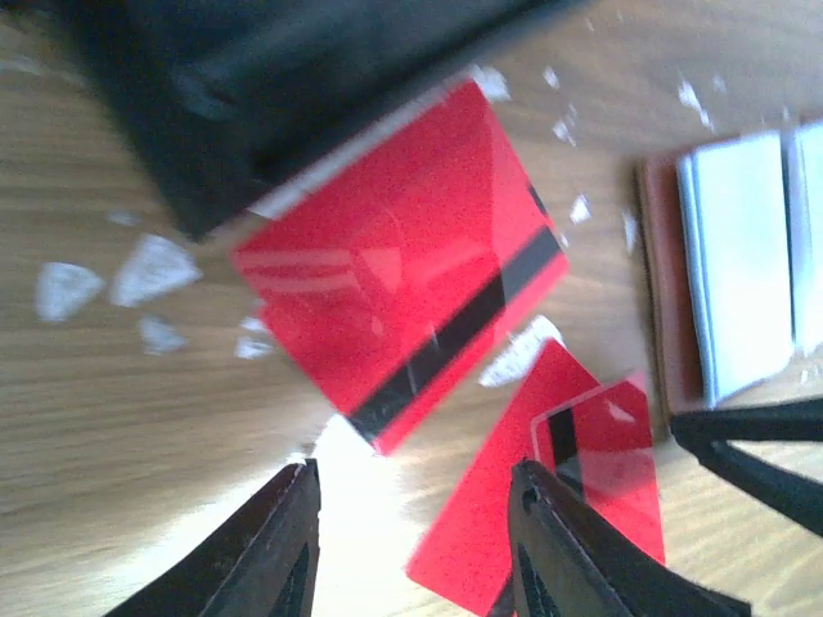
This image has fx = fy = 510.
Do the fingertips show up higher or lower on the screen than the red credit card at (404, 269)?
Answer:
lower
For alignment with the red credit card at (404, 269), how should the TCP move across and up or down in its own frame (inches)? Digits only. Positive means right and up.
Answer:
-0.1, 0.9
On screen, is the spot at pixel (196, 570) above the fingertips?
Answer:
no
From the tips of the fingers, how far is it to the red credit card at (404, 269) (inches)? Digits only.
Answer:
2.5
